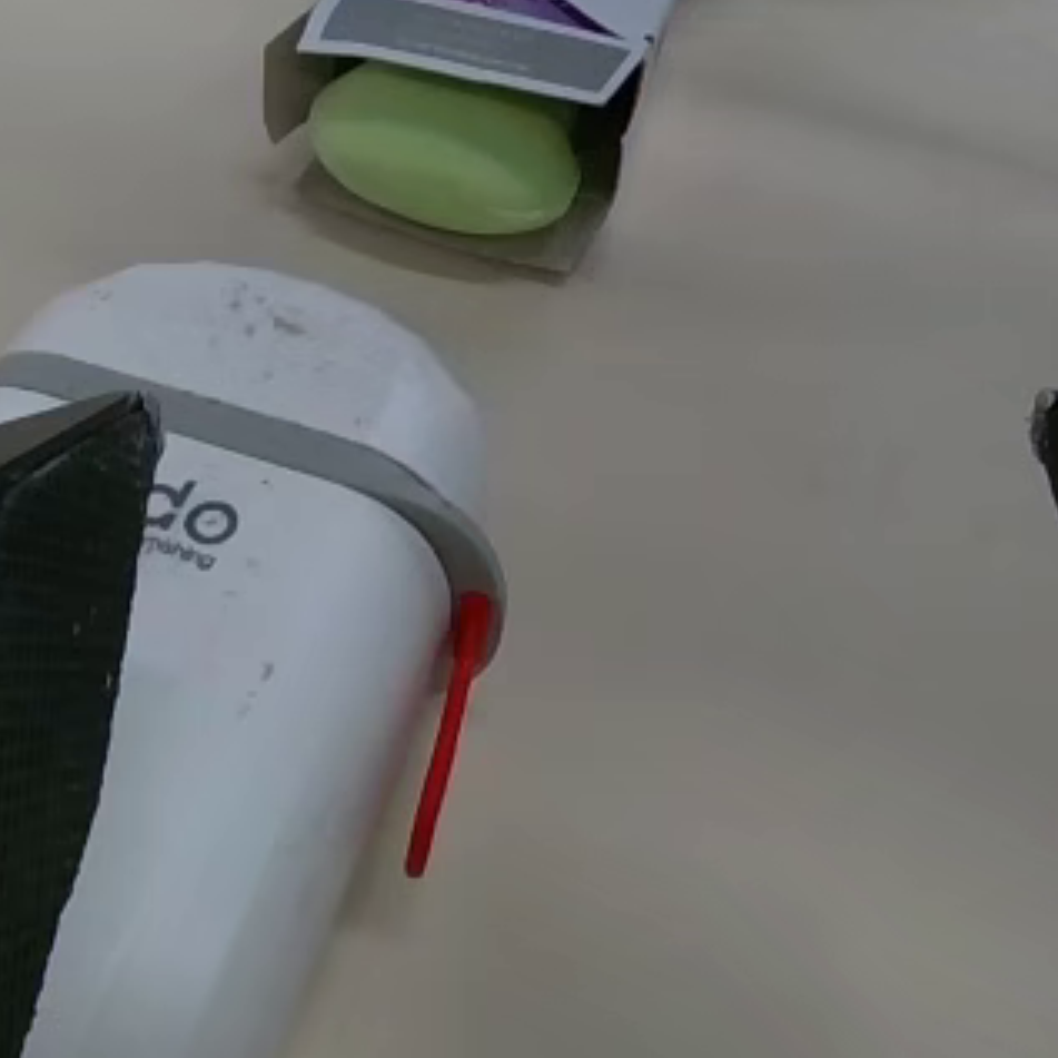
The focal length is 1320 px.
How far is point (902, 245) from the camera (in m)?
0.263
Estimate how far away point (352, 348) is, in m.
0.164
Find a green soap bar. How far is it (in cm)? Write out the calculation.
Position in the image: (448, 158)
Opposite edges: (305, 122), (578, 185)
Size in the image = sqrt((578 - 305)**2 + (185 - 122)**2) = 280 px
Actual size ~ 5.3 cm
Depth = focal length * actual size / size in the image = 1320 * 5.3 / 280 = 25.0 cm
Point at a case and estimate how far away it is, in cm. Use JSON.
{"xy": [205, 632], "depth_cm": 13.4}
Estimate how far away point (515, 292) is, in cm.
24.1
